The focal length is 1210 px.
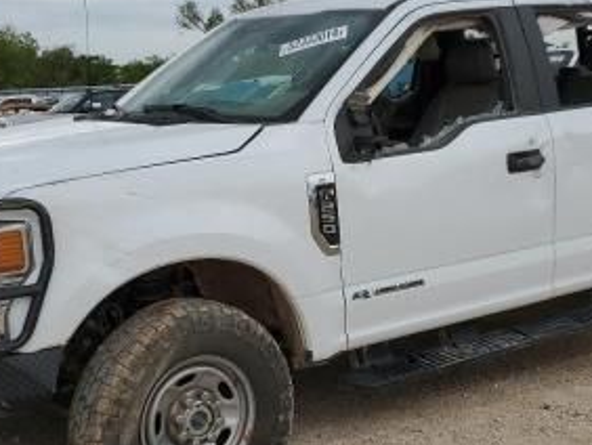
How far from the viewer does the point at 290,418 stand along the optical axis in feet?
16.0

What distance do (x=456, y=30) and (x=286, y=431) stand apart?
216 centimetres

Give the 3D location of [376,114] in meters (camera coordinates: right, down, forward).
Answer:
(0.40, -0.54, 6.00)

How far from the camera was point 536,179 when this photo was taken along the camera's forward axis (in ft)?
18.3

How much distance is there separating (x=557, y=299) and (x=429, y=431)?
1.40m

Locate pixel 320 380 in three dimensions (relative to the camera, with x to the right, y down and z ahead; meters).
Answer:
(0.13, 0.84, 6.34)

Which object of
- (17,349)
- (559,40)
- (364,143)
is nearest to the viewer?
(17,349)

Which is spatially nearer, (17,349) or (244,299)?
(17,349)

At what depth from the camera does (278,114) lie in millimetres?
4994

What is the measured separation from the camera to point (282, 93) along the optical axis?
5140 millimetres

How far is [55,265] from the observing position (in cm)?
427

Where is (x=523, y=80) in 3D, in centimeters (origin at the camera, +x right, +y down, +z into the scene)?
(108, -67, 568)

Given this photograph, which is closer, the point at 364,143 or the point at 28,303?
the point at 28,303

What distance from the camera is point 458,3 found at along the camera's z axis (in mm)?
5603

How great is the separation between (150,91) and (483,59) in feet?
5.37

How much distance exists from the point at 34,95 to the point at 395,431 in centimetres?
4334

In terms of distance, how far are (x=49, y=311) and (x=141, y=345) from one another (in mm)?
360

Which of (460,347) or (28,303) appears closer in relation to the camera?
(28,303)

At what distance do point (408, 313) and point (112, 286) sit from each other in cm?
144

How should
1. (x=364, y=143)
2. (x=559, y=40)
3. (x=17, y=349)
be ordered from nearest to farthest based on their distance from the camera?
(x=17, y=349) < (x=364, y=143) < (x=559, y=40)

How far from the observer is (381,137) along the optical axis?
202 inches

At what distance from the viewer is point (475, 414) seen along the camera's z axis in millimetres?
5596

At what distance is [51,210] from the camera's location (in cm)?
427
